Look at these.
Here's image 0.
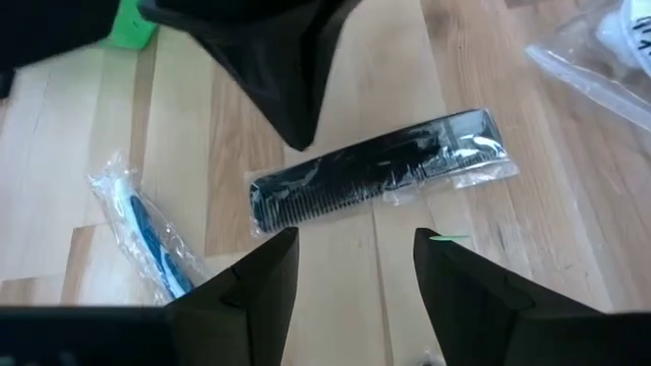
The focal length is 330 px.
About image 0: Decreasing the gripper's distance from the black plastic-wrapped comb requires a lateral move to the right.
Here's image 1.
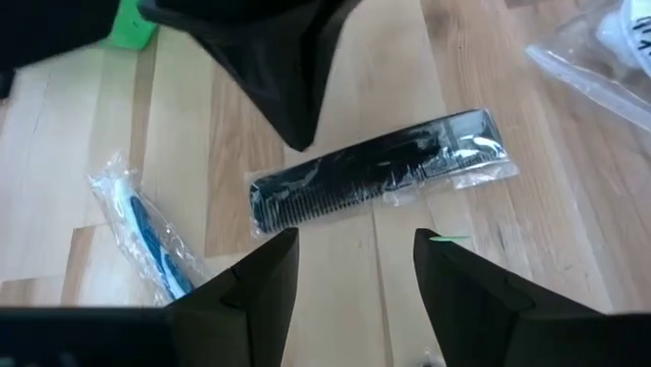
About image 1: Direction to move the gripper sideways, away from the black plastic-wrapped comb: left.
